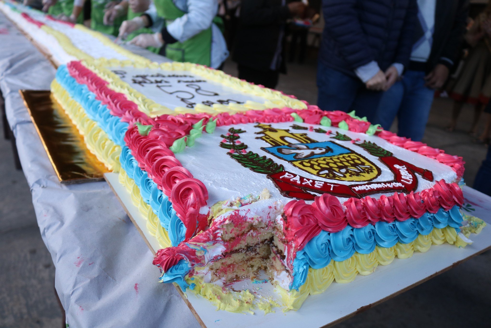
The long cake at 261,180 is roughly 17 inches across.
